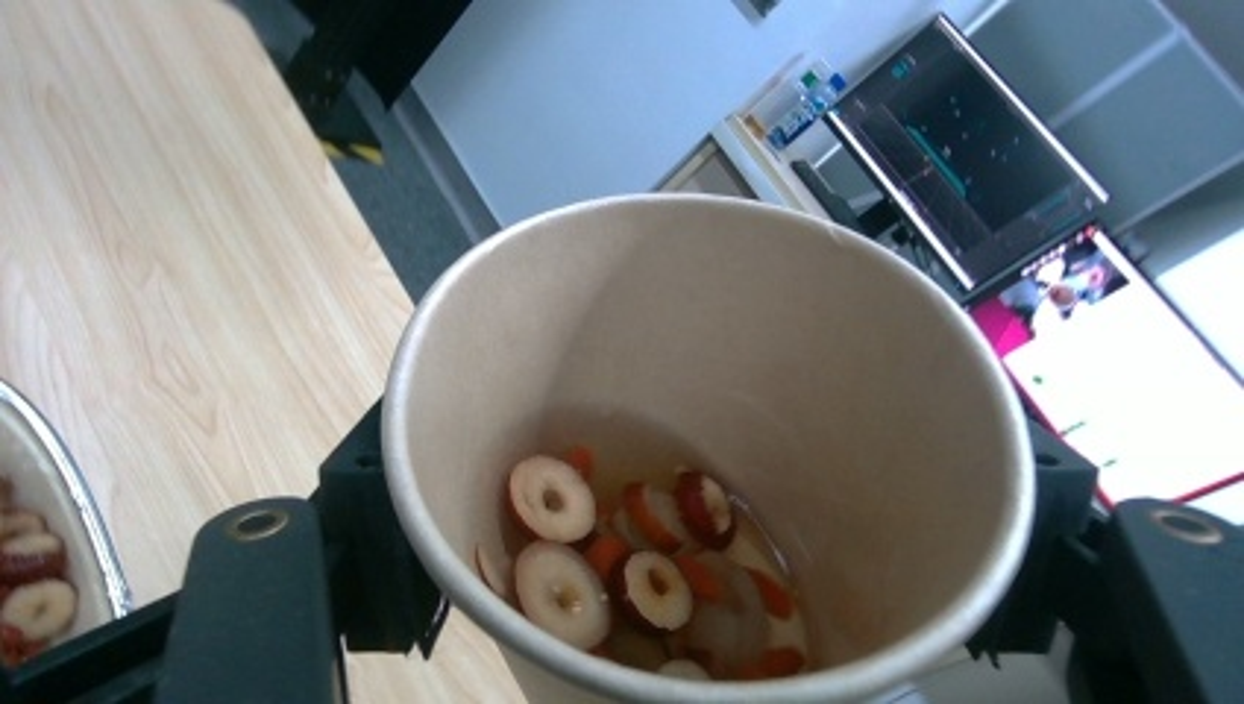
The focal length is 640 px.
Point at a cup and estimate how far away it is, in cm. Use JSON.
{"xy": [702, 327], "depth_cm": 11.8}
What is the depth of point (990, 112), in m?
1.527
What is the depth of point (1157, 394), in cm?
137.5
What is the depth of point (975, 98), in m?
1.539
